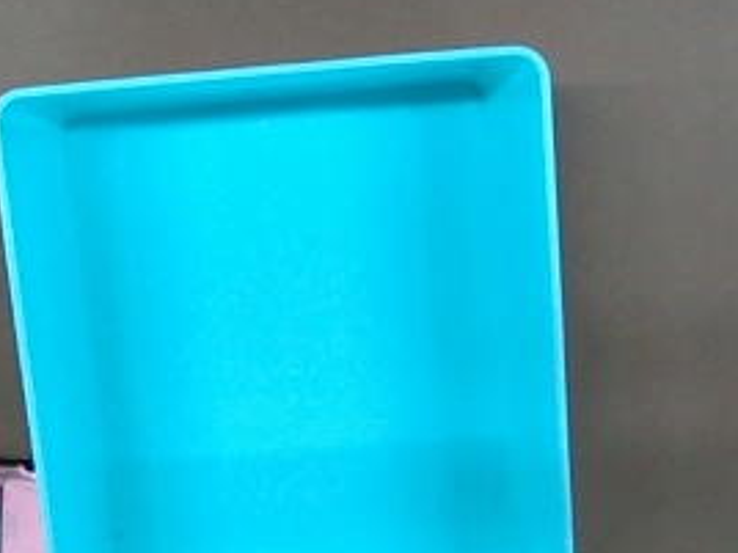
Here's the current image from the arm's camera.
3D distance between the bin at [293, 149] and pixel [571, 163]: 5.8 in
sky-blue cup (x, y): No sky-blue cup visible
